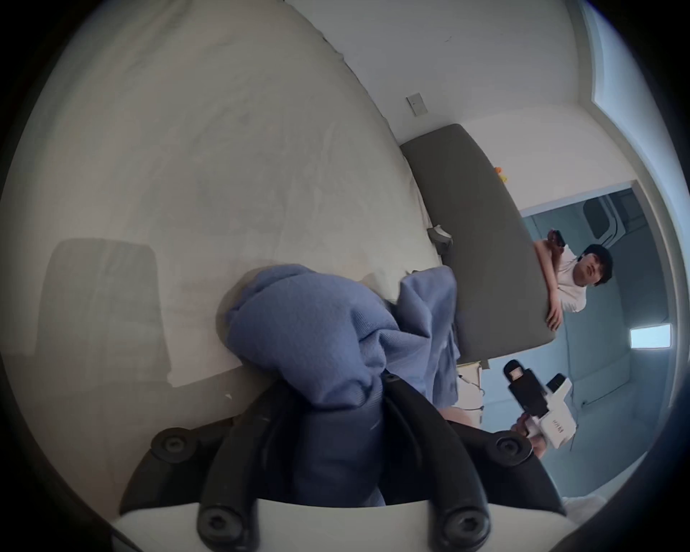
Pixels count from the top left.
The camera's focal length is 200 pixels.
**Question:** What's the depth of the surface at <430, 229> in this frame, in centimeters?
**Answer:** 82 centimeters.

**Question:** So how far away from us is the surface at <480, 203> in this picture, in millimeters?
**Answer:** 871 millimeters.

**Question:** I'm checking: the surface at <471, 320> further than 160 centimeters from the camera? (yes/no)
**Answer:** No.

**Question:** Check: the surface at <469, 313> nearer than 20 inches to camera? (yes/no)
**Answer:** No.

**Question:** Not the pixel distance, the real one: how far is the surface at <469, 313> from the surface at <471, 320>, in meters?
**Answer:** 0.03 meters.

